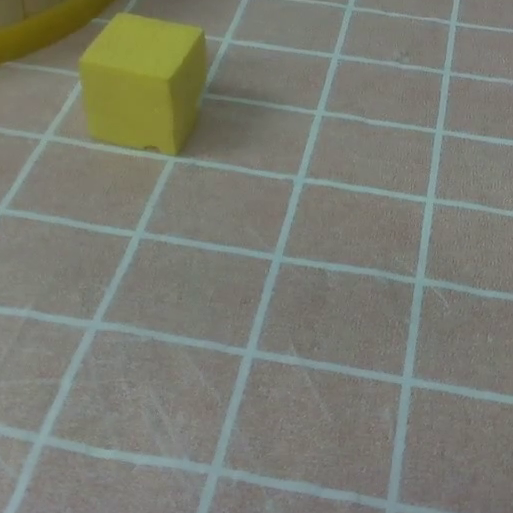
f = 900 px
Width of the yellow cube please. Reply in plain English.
Edge to edge, the yellow cube spans 0.045 m.
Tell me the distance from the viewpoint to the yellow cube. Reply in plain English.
The camera is separated from the yellow cube by 0.318 m.
